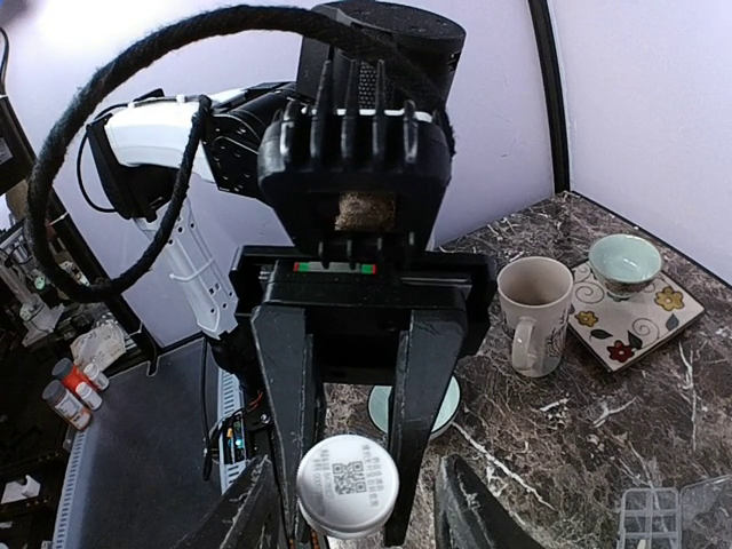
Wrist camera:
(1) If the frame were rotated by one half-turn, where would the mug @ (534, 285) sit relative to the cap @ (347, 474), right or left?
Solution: Left.
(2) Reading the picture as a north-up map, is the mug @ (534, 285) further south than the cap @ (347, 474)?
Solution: No.
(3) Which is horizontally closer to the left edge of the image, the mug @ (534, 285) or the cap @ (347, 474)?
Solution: The cap.
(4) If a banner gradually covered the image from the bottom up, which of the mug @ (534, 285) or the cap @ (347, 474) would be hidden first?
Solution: The cap.
